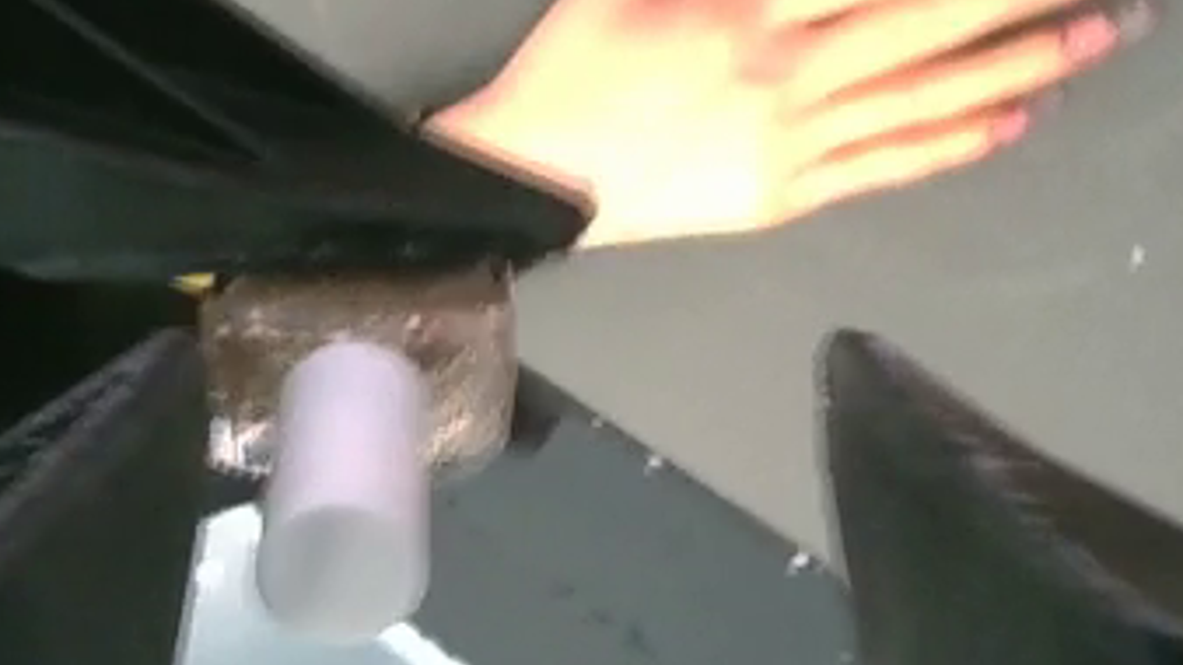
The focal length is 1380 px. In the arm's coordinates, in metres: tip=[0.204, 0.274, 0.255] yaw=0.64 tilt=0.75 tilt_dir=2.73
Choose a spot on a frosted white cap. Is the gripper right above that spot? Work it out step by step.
Frosted white cap: at (344, 495)
Going straight down, the gripper lands at: (525, 358)
Offset right in the image ≈ -0.002 m
Offset up in the image ≈ -0.001 m
Image right, in the arm's axes = (cos(yaw), sin(yaw)) = (cos(0.64), sin(0.64)) = (0.802, 0.597)
Image up, in the arm's axes = (-sin(yaw), cos(yaw)) = (-0.597, 0.802)
Move = offset right * image right + offset up * image up = -0.002 * (0.802, 0.597) + (-0.001) * (-0.597, 0.802) = (-0.001, -0.002) m
Target = tip + move = (0.204, 0.274) + (-0.001, -0.002) = (0.203, 0.272) m
Distance to move = sqrt((-0.001)^2 + (-0.002)^2) = 0.002 m
Lined up (within 0.02 m)? 0.002 < 0.02, so yes
